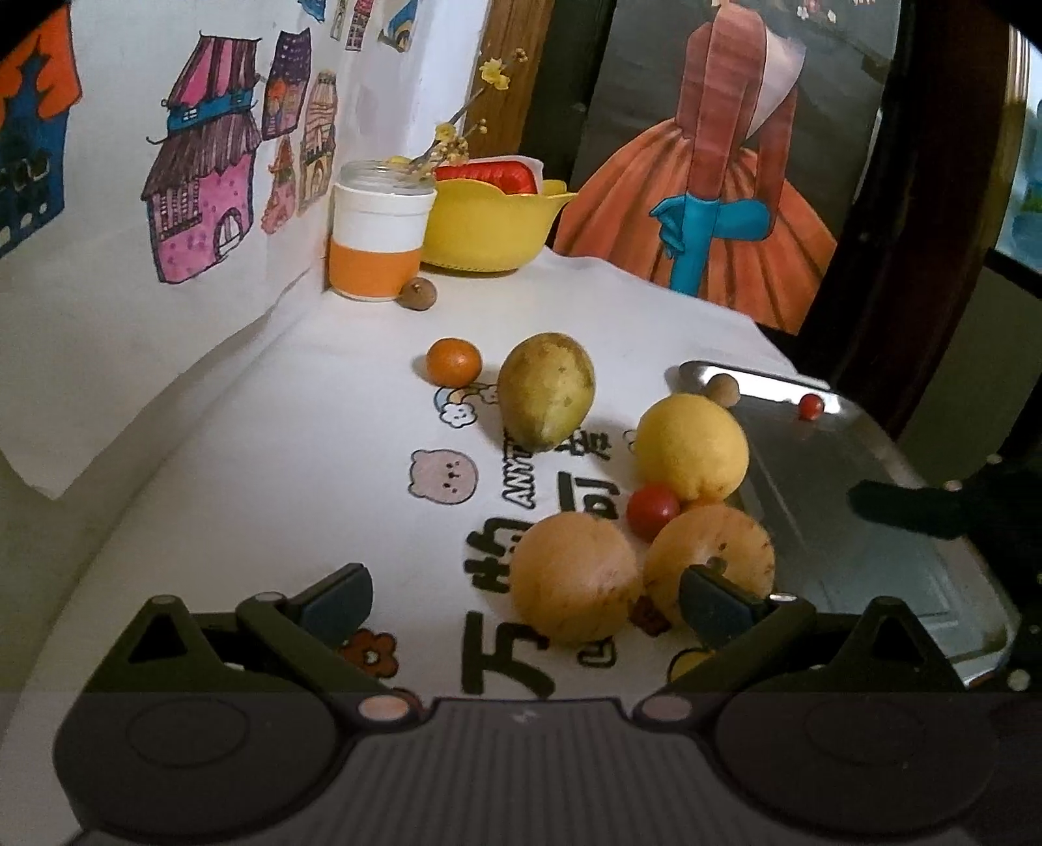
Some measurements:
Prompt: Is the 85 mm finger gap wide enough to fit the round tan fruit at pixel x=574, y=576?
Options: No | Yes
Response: Yes

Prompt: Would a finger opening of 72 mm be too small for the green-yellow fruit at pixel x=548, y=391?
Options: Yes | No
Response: No

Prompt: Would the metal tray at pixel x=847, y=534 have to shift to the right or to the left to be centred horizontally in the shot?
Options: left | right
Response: left

